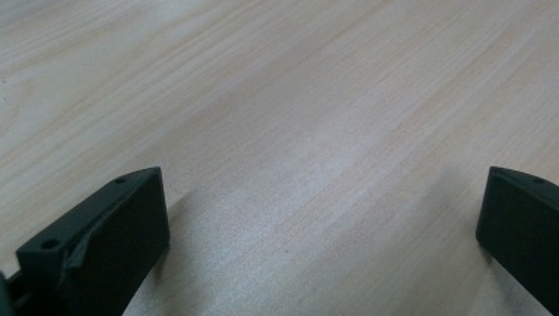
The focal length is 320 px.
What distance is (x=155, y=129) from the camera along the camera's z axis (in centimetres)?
11.9

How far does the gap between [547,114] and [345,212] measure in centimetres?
8.8

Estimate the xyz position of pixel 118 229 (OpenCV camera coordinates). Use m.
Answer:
(-0.033, 0.014, 0.066)

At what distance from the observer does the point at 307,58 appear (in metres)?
0.132

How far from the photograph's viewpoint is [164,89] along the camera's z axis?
127 mm

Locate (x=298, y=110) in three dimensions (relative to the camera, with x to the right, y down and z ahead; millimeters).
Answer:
(7, -18, 121)

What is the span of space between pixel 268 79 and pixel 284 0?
0.154 feet

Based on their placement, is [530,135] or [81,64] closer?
[530,135]

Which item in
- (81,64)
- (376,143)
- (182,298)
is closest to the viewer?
(182,298)

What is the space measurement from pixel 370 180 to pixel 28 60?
145 mm

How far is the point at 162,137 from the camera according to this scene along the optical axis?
11.8 cm

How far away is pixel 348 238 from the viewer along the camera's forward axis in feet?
0.325

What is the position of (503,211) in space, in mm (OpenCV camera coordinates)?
(55, 13, 77)

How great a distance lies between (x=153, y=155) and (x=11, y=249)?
0.164ft

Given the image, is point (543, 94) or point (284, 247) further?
point (543, 94)

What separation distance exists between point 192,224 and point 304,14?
0.103 m

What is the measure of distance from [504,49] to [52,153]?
0.595 feet

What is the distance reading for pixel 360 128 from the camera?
0.117 m

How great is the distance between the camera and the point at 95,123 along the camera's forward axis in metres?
0.121

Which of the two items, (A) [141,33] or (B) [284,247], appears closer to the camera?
(B) [284,247]

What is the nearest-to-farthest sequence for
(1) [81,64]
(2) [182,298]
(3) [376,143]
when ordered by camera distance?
1. (2) [182,298]
2. (3) [376,143]
3. (1) [81,64]

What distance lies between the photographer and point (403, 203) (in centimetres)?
10.3

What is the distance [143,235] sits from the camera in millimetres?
75
